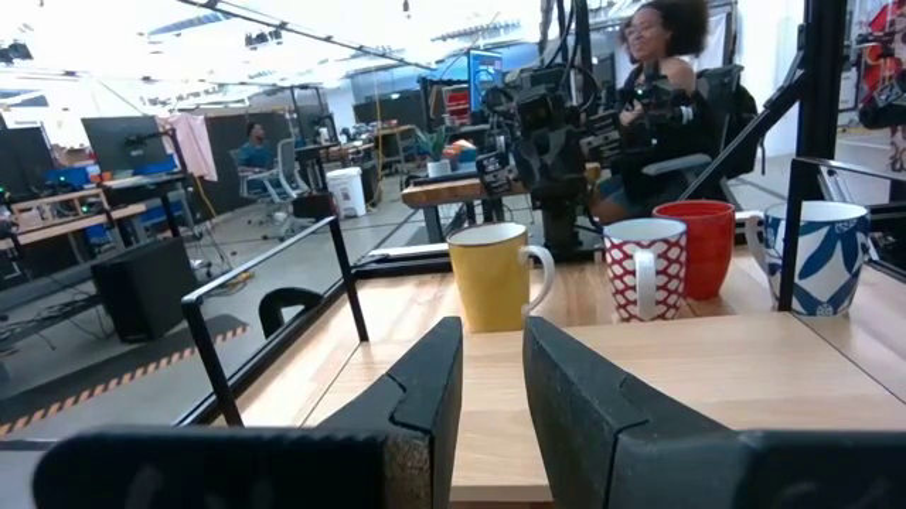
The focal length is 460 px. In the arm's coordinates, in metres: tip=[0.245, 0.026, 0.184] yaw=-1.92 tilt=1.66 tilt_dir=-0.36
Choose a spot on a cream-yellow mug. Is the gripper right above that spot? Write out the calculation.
Cream-yellow mug: pixel (494, 276)
Spot straight below the gripper: below the picture
Error right in the picture ~ 0.011 m
Error up in the picture ~ 0.371 m
Picture right, in the arm's axes = (cos(yaw), sin(yaw)) = (cos(-1.92), sin(-1.92)) = (-0.342, -0.940)
Picture up, in the arm's axes = (-sin(yaw), cos(yaw)) = (0.940, -0.342)
Move = error right * picture right + error up * picture up = 0.011 * (-0.342, -0.940) + 0.371 * (0.940, -0.342) = (0.345, -0.137) m
New position = tip + move = (0.245, 0.026) + (0.345, -0.137) = (0.590, -0.111) m
Distance to move = sqrt(0.345**2 + (-0.137)**2) = 0.371 m
Lined up (within 0.02 m)? 0.371 >= 0.02, so no
